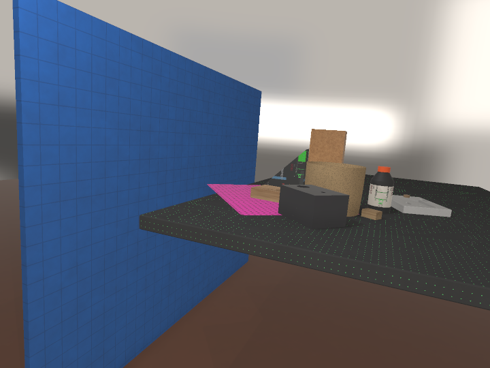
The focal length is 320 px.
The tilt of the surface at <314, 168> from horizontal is 90 degrees.
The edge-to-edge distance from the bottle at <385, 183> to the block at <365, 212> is 57 mm.
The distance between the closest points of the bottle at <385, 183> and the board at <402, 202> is 34 mm.
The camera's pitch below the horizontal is 9 degrees.
